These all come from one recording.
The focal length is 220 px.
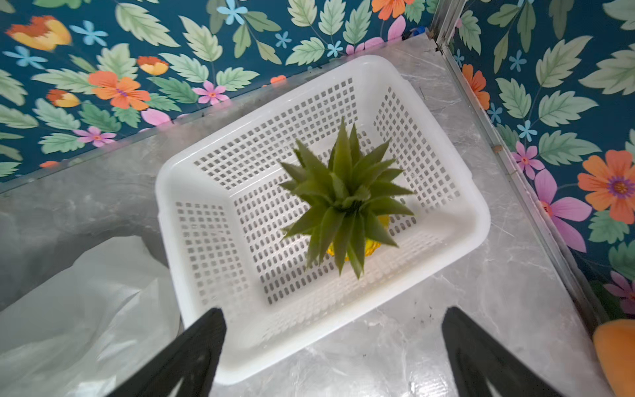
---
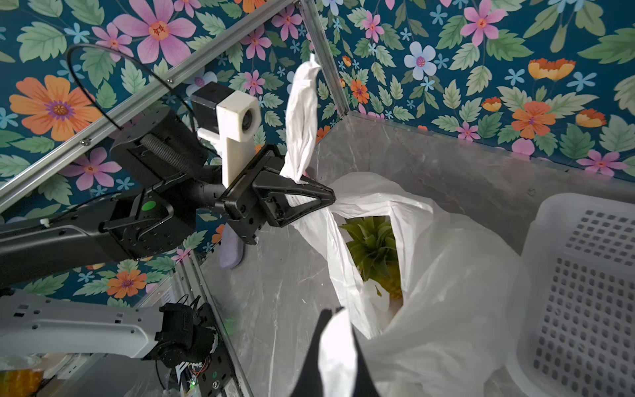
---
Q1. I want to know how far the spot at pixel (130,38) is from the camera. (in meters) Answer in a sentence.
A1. The range from the camera to the spot at pixel (130,38) is 0.482 m.

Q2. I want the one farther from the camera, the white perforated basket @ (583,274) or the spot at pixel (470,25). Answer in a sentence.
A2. Of the white perforated basket @ (583,274) and the spot at pixel (470,25), the one farther from the camera is the spot at pixel (470,25).

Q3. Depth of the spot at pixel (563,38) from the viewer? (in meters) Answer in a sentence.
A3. The z-distance from the camera to the spot at pixel (563,38) is 0.343 m.

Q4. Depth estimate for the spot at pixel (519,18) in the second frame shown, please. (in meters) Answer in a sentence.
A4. The camera is separated from the spot at pixel (519,18) in the second frame shown by 0.363 m.

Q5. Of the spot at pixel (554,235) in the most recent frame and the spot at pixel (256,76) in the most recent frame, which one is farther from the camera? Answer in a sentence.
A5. Comparing the spot at pixel (256,76) in the most recent frame with the spot at pixel (554,235) in the most recent frame, the object at greater depth is the spot at pixel (256,76) in the most recent frame.

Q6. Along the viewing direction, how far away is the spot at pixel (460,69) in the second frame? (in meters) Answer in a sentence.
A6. From the lens, the spot at pixel (460,69) in the second frame is about 0.487 m away.

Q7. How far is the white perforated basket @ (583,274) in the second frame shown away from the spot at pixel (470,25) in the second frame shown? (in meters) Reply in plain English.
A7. Straight-line distance, the white perforated basket @ (583,274) in the second frame shown to the spot at pixel (470,25) in the second frame shown: 0.439 m.

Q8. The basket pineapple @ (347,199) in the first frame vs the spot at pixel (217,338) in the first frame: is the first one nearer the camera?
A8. no

